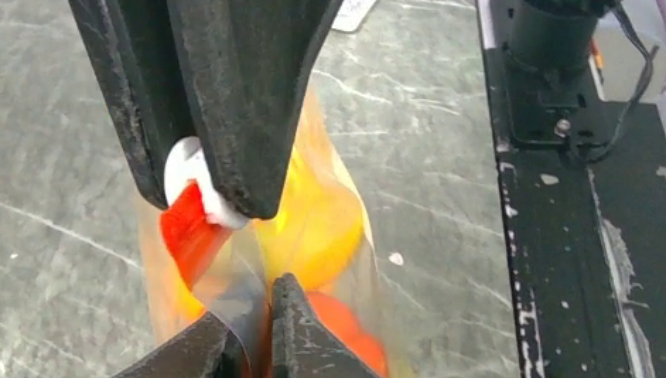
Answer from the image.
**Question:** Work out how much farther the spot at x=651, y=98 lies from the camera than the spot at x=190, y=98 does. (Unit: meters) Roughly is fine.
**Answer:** 0.41 meters.

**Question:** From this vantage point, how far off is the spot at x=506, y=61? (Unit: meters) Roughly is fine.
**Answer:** 0.51 meters.

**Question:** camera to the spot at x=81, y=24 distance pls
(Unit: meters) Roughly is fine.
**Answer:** 0.09 meters.

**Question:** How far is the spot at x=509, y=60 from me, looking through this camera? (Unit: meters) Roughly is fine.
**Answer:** 0.51 meters.

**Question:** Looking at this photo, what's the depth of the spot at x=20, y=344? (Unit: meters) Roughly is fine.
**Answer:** 0.38 meters.

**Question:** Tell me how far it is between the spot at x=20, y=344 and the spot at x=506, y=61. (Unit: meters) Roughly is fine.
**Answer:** 0.42 meters.

